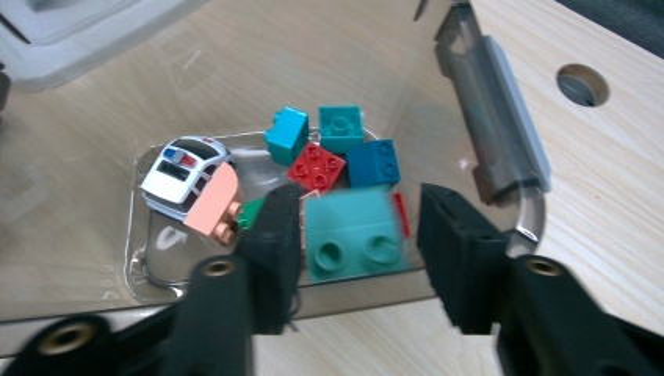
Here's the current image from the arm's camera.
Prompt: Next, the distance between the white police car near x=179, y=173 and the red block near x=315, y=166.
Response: approximately 4 inches

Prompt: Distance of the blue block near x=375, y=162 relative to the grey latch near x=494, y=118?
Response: approximately 4 inches

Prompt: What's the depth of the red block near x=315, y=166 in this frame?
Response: approximately 10 inches

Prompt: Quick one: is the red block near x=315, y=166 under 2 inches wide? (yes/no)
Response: yes

